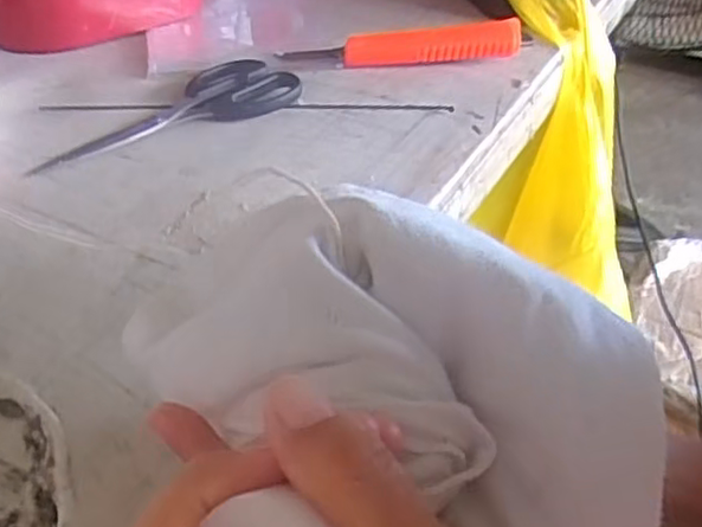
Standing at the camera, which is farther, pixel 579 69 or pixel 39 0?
pixel 579 69

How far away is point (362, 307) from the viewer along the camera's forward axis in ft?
0.703

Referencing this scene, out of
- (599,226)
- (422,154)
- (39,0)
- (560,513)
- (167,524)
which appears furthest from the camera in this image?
(599,226)

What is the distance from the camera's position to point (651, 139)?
2028mm

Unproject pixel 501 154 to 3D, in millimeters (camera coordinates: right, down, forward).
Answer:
(92, -70, 488)

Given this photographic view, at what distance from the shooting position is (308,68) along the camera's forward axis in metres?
0.513

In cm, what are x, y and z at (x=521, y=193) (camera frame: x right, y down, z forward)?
(13.2, -5.7, 62.0)

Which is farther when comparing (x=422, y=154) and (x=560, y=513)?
(x=422, y=154)

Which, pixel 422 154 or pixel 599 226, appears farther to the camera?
pixel 599 226

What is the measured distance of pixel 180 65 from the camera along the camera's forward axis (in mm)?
511

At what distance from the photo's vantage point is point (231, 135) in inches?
17.28

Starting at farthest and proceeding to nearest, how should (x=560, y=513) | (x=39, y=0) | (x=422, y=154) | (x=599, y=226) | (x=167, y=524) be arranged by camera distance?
(x=599, y=226) → (x=39, y=0) → (x=422, y=154) → (x=560, y=513) → (x=167, y=524)

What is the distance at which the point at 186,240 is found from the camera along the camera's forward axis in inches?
14.11

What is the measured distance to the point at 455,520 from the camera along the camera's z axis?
0.215 metres

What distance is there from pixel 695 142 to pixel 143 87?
73.46 inches

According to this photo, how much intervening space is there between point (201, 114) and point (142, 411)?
22.3cm

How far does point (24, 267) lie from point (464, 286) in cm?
21.7

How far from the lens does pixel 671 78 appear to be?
220.7 centimetres

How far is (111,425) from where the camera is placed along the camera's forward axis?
0.274m

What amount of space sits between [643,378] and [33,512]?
0.646 feet

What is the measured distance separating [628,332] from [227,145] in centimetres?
26.6

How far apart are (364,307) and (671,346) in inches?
38.16

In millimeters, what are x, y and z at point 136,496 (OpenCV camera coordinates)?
(-73, 79, 253)
